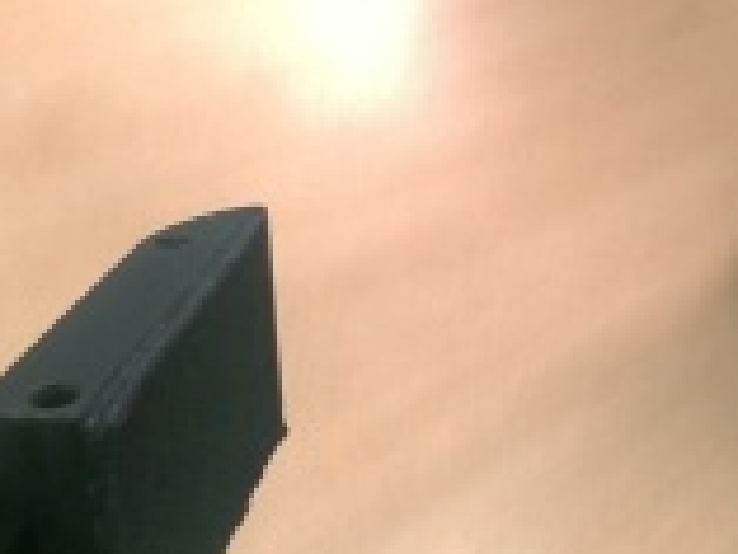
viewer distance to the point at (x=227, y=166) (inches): 13.5
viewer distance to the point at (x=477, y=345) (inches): 11.6
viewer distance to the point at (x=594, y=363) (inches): 11.5
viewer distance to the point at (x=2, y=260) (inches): 12.4
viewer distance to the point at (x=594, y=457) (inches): 10.7
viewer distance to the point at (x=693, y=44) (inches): 15.7
